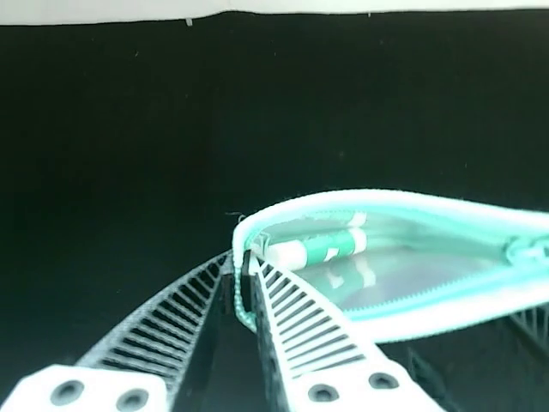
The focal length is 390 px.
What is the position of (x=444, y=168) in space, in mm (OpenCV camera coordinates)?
(121, -28, 275)

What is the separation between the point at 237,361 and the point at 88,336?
10.6 cm

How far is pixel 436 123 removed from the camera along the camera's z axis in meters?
0.278

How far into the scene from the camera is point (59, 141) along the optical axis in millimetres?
291

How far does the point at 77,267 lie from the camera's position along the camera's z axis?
0.278 metres

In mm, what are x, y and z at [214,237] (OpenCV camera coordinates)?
(-42, 21, 275)

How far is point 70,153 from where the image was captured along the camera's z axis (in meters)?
0.289

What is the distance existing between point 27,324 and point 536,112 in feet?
1.290

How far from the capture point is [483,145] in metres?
0.276

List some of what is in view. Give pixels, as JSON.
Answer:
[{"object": "teal-edged clear pouch", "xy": [403, 258]}, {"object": "green-and-white stick", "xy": [316, 247]}]

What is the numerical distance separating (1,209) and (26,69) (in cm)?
11.2

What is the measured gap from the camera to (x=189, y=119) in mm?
286

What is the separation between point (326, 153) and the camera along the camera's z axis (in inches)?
10.93

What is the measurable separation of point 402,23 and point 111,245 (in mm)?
267

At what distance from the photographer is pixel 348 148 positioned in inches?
10.95
